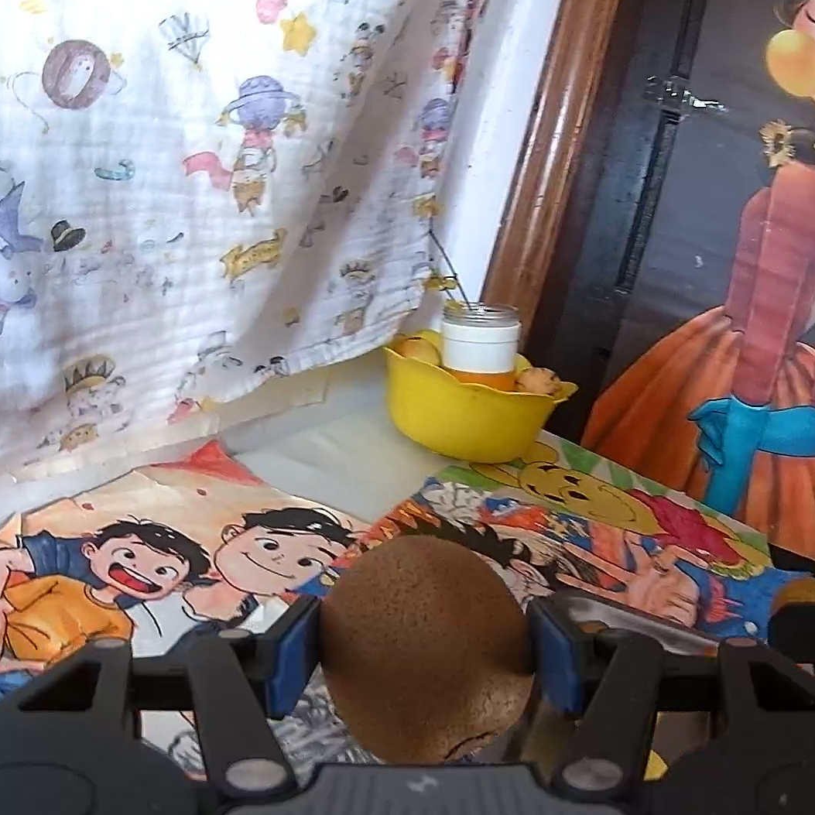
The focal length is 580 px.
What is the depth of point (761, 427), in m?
0.846
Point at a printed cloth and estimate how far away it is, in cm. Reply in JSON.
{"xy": [111, 165], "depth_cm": 21.3}
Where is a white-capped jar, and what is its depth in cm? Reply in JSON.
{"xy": [481, 346], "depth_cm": 57.3}
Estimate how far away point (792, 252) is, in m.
0.746
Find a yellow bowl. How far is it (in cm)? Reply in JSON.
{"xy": [462, 412], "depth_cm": 56.3}
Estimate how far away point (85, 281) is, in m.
0.228
